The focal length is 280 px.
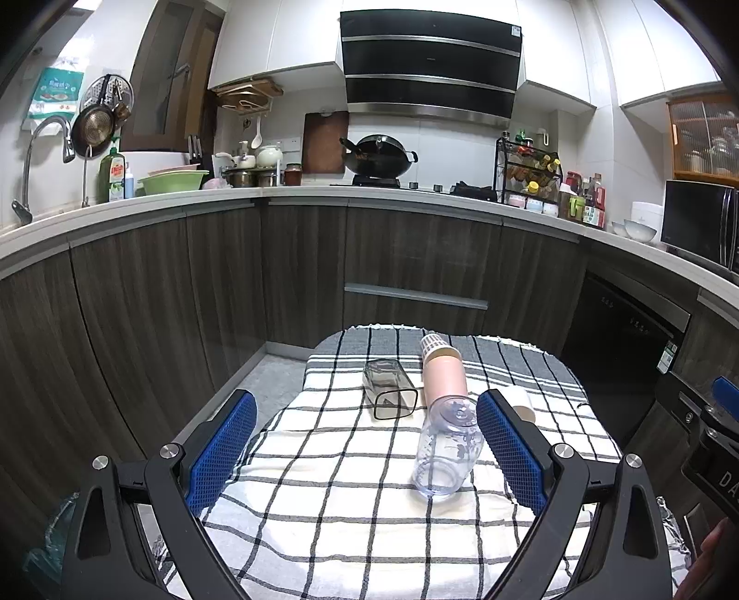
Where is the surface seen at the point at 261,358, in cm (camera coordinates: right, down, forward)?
(-51.7, 22.2, 133.0)

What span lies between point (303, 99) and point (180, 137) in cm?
75.2

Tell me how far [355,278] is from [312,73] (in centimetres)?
113.5

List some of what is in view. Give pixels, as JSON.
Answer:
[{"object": "clear plastic cup", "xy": [447, 450]}, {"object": "smoky square glass", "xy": [390, 390]}]

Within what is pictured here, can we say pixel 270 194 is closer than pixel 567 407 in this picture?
No

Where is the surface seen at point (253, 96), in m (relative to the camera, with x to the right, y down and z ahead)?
(-0.623, -1.203, 1.133)

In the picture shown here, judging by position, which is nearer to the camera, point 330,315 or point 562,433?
point 562,433

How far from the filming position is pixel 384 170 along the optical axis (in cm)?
117.3

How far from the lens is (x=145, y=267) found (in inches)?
22.22

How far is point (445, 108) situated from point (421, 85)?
0.576 ft

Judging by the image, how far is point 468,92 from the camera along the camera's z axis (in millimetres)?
1050

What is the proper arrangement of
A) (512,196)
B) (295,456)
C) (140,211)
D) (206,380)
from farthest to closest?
(512,196), (206,380), (140,211), (295,456)

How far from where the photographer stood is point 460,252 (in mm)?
1020

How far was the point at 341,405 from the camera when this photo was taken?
0.436 metres

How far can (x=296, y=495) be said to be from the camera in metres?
0.277

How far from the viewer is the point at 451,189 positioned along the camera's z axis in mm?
1161

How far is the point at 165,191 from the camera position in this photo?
0.855 meters

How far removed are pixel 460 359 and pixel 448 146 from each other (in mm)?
1344
